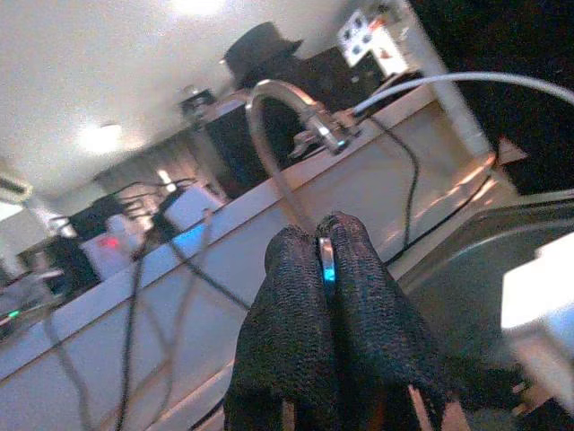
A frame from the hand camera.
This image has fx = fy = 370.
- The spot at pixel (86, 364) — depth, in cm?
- 44.7 centimeters.
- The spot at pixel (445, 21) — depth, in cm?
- 48.7 centimeters.
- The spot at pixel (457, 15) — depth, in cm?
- 46.9 centimeters.
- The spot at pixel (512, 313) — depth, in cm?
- 11.2 centimeters.
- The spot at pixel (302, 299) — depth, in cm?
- 6.7 centimeters.
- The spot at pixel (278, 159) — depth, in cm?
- 59.6 centimeters.
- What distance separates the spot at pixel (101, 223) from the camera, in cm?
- 51.1 centimeters.
